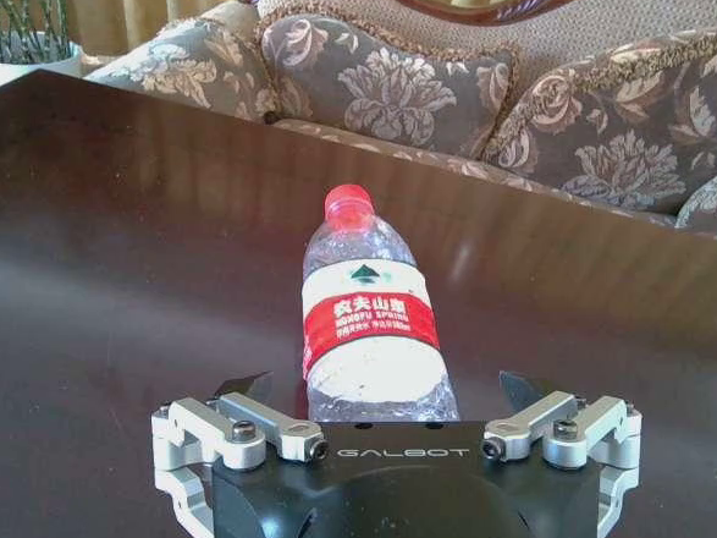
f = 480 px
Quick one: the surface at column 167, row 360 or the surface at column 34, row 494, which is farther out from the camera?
The surface at column 167, row 360.
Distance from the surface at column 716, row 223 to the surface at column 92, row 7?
Around 247.8 cm.
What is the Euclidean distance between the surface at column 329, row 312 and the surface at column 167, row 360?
Around 9.8 cm.
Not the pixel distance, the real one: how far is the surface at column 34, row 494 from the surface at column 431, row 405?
Around 17.2 cm.
